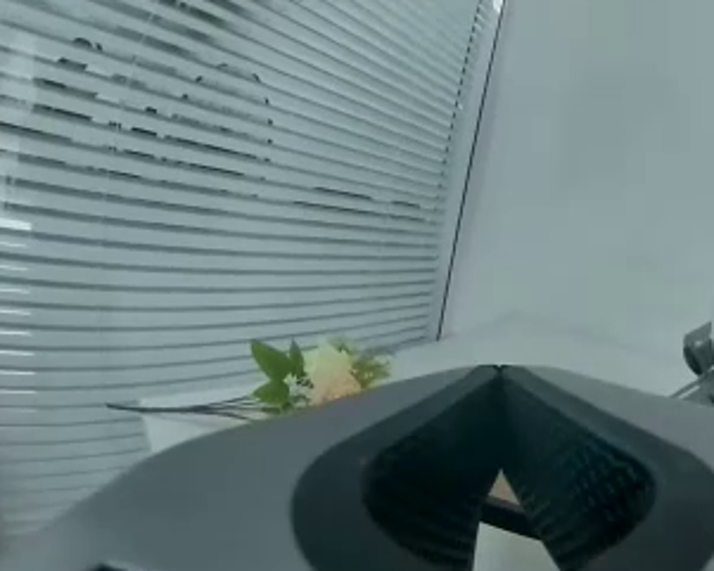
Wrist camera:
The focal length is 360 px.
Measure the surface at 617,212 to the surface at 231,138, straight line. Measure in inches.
Approximately 24.9 in.

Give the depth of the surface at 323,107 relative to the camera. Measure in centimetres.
Roughly 49.0 cm.

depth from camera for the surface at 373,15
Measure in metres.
Approximately 0.471 m.

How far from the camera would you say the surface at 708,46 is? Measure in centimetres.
Somewhere near 33.7 cm.

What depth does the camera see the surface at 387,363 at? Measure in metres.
It's roughly 0.493 m from the lens.

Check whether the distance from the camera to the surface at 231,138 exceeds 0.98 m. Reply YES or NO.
NO

